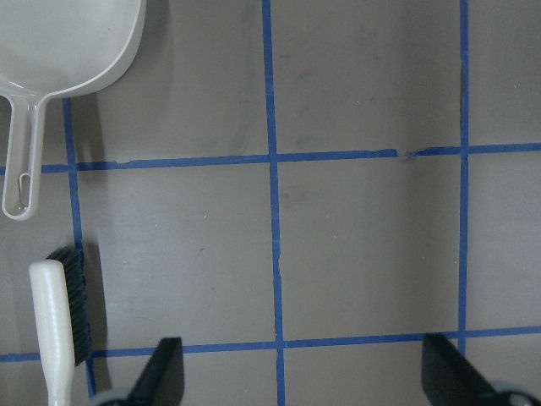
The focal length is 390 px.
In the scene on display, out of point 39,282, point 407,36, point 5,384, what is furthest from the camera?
point 5,384

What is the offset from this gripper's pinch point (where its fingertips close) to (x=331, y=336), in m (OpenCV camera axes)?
(0.066, 0.113, 0.348)

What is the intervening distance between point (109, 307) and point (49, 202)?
0.491 feet

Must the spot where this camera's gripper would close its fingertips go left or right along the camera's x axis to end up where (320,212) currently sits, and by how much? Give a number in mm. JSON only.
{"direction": "right", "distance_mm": 49}

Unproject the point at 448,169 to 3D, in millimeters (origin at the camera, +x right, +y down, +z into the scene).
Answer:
(220, -43, 489)

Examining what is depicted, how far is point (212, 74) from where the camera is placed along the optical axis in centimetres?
46.8

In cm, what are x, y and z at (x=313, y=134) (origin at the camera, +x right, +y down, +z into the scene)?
(5.1, -8.5, 48.0)

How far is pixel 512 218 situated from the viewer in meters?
0.50

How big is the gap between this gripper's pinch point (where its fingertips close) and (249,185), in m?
0.34

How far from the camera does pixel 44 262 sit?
1.412 feet

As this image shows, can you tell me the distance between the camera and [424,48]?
471 mm

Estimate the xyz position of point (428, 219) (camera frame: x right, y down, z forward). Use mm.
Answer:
(197, 19, 495)

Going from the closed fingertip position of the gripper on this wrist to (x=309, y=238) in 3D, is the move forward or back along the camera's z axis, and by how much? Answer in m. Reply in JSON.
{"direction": "forward", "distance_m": 0.334}

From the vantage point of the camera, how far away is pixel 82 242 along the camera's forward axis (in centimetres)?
48.7

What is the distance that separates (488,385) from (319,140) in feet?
1.28

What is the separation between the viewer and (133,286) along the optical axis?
49.4cm

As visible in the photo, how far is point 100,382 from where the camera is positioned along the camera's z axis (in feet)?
1.66

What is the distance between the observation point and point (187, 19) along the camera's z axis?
1.510 feet

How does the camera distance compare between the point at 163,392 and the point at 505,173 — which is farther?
the point at 505,173

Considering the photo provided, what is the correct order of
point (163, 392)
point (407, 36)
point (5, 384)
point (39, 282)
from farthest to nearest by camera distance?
point (5, 384) → point (407, 36) → point (39, 282) → point (163, 392)

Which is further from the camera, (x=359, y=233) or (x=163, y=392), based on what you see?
(x=359, y=233)

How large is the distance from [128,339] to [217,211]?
0.20m

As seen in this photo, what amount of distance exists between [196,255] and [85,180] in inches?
6.39

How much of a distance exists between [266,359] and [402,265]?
214 mm

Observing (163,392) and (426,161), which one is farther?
(426,161)

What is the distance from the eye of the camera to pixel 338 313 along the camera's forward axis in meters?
0.51

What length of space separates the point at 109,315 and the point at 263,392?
222 millimetres
